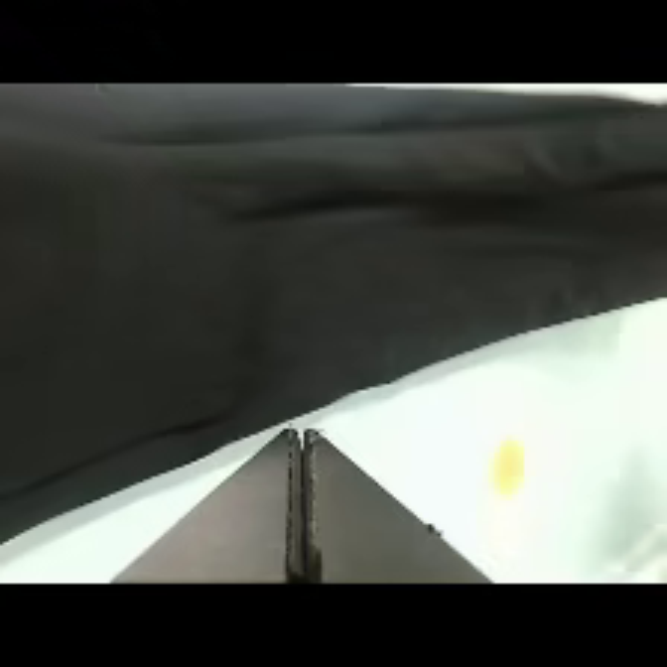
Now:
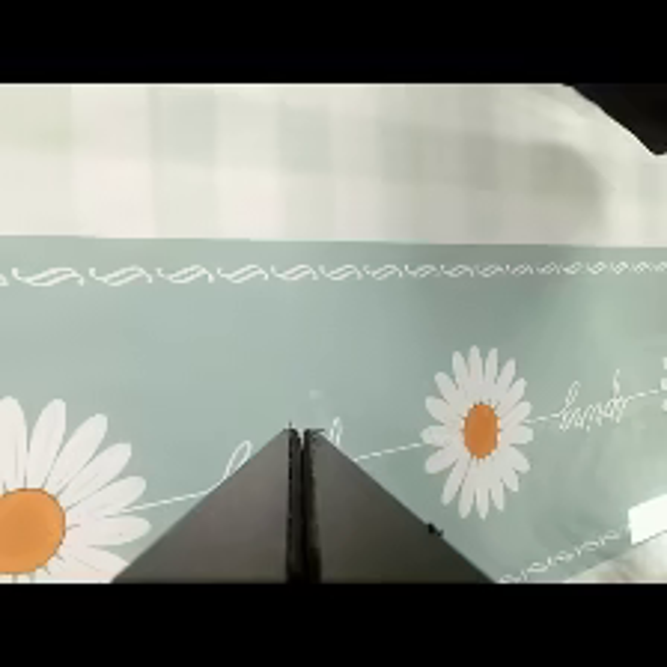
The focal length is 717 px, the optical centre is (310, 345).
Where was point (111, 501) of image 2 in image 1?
out of view
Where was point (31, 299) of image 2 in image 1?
out of view
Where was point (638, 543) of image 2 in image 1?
out of view
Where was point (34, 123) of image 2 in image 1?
out of view
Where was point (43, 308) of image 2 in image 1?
out of view
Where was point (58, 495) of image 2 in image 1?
out of view
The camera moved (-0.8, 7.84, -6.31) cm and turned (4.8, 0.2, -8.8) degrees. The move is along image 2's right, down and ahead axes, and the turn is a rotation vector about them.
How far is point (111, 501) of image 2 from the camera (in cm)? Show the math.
Match in image 1: out of view, so can't triangulate
Estimated depth ≈ 34.3 cm
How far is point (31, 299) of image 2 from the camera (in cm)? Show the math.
Match in image 1: out of view, so can't triangulate
Estimated depth ≈ 32.4 cm
